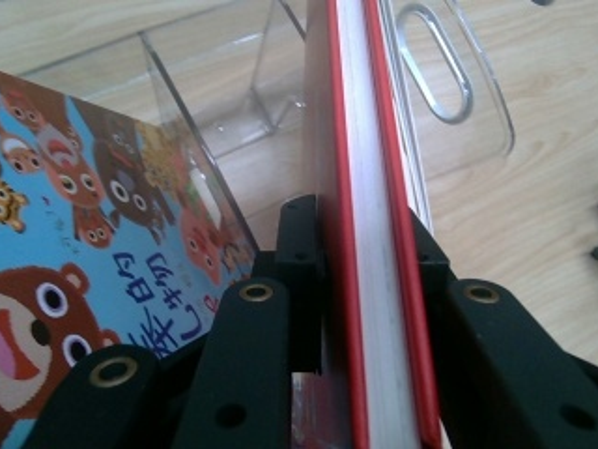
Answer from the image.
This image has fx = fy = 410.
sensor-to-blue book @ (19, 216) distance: 13.2 centimetres
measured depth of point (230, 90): 34.5 centimetres
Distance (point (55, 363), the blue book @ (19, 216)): 5.0 centimetres
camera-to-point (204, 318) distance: 22.0 centimetres
